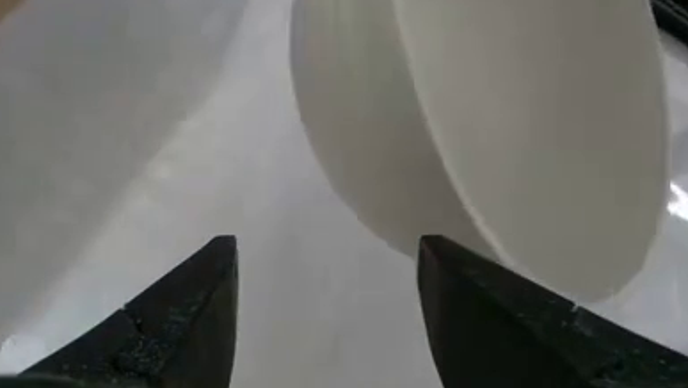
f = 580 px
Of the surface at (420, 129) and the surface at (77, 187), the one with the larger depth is the surface at (77, 187).
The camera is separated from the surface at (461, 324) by 4 inches.
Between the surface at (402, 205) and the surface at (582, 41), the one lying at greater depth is the surface at (582, 41).
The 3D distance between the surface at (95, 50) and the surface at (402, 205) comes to 11 inches.
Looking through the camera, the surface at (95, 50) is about 14 inches away.
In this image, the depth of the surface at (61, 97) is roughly 13 inches.
